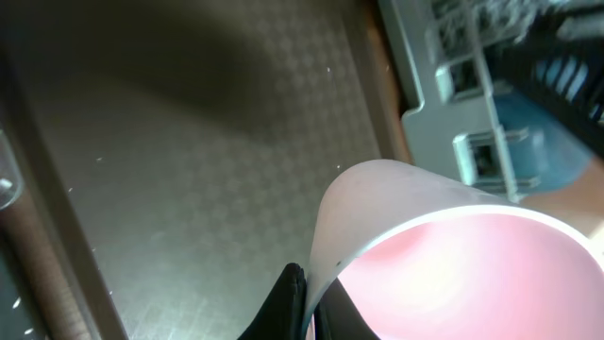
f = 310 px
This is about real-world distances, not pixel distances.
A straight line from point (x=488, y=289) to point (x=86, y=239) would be 237 mm long.
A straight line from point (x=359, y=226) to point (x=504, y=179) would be 271 mm long.
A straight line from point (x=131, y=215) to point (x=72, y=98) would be 89 mm long.
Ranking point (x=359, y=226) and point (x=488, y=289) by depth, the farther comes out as point (x=488, y=289).
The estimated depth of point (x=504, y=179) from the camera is 289 mm.
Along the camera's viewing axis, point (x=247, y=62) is 267 mm out.
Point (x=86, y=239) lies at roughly 207 mm from the camera.
